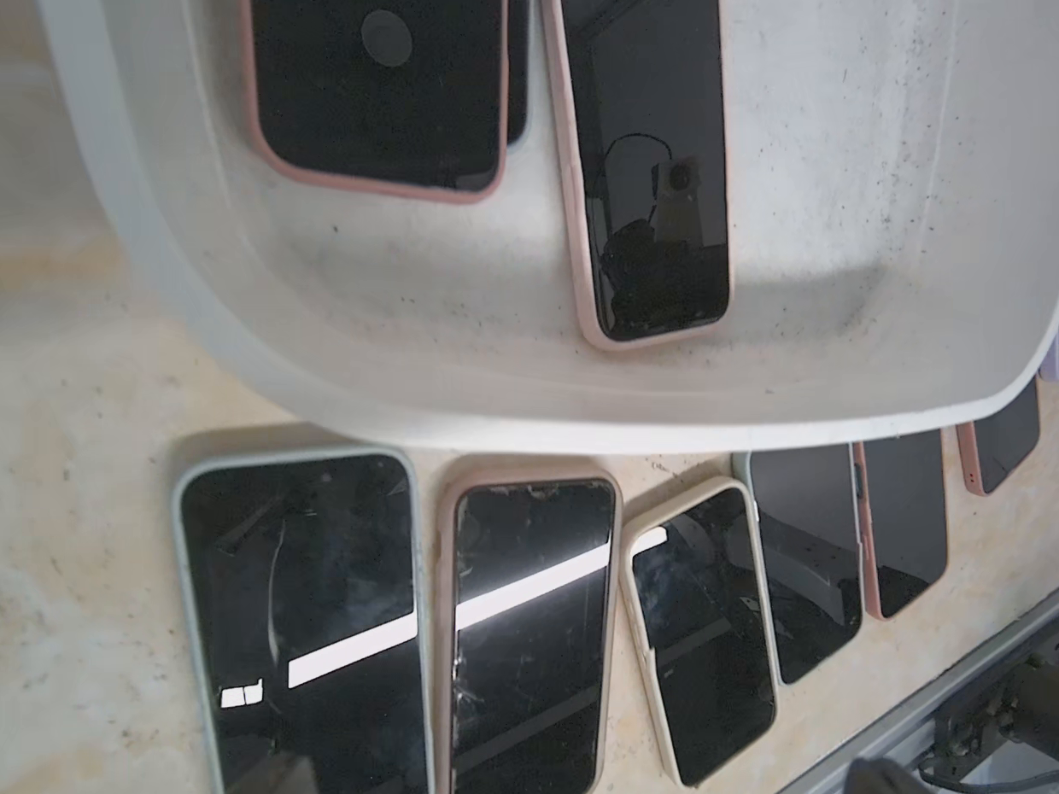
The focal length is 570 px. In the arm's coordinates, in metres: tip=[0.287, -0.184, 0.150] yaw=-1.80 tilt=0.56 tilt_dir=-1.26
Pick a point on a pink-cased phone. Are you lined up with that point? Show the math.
Pink-cased phone: pixel (288, 169)
Where the gripper would land: (388, 531)
Error right in the image ~ -0.025 m
Error up in the image ~ 0.110 m
Image right, in the arm's axes = (cos(yaw), sin(yaw)) = (cos(-1.80), sin(-1.80)) = (-0.227, -0.974)
Image up, in the arm's axes = (-sin(yaw), cos(yaw)) = (0.974, -0.227)
Move = error right * image right + error up * image up = -0.025 * (-0.227, -0.974) + 0.110 * (0.974, -0.227) = (0.113, -0.001) m
Goal = tip + move = (0.287, -0.184) + (0.113, -0.001) = (0.400, -0.185) m
Length of the move = sqrt(0.113**2 + (-0.001)**2) = 0.113 m
Lined up (within 0.02 m)? 0.113 >= 0.02, so no
